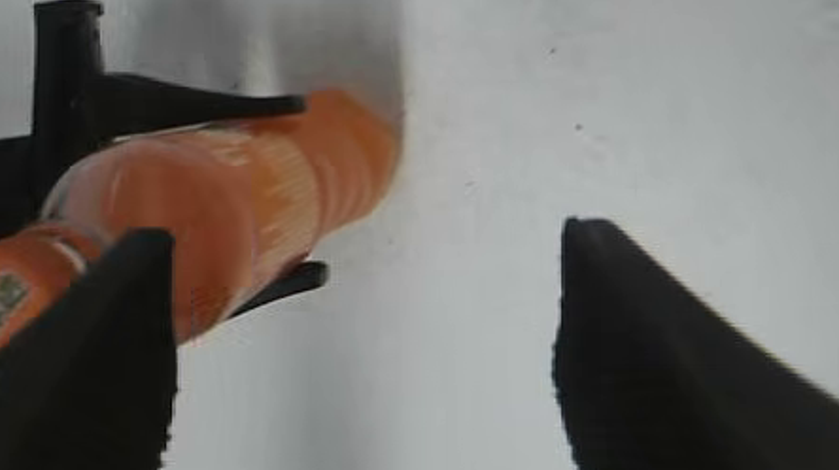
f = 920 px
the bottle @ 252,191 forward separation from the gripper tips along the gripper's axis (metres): 0.138
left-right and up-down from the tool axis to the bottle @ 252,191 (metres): 0.032 to the left and 0.063 down
